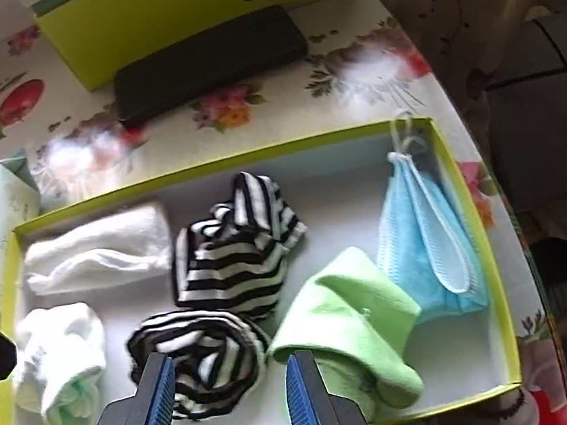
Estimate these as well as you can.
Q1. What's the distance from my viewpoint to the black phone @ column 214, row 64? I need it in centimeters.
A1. Maybe 31.4 centimeters.

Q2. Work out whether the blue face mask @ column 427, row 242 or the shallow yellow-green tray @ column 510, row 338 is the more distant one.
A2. The blue face mask lies farther out.

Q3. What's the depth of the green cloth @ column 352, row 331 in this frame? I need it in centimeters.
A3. It's 16.3 centimeters away.

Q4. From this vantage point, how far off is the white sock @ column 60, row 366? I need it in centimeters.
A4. 20.9 centimeters or so.

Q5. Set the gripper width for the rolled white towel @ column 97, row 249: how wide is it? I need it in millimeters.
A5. Maybe 44 millimeters.

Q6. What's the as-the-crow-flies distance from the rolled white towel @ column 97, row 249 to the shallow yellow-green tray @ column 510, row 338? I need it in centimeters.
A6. 23.2 centimeters or so.

